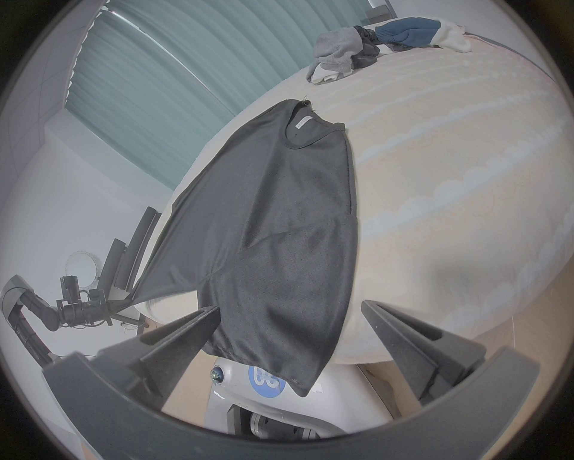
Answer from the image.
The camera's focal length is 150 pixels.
Is pixel <410, 257> nearer to the point the photo was taken from than pixel <212, 154>? (Y/N)
Y
From the viewpoint of this shot, is pixel <365, 196> under 20 cm away? (Y/N)
Y
Depth estimate for pixel <316, 131>, please. Report lengths in centimetres. No need to be exact.
20 cm
Quick one: depth of pixel <363, 249>? Report lengths in centimetres. No need to be exact.
10 cm
Nearer to camera: pixel <228, 259>, or pixel <312, 204>?
Pixel <312, 204>
How far is pixel <228, 259> away from pixel <365, 196>? Report lengths in centimetres. No need to be exact.
15 cm
